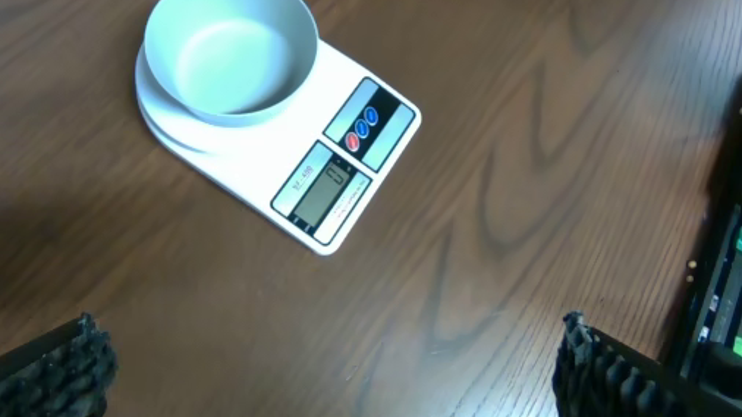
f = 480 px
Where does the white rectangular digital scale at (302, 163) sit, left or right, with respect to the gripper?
left
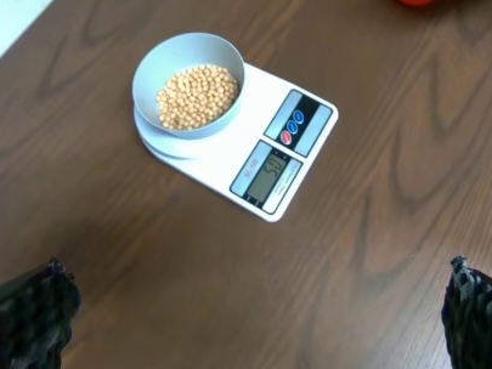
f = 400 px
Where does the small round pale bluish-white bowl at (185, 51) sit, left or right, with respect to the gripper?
left
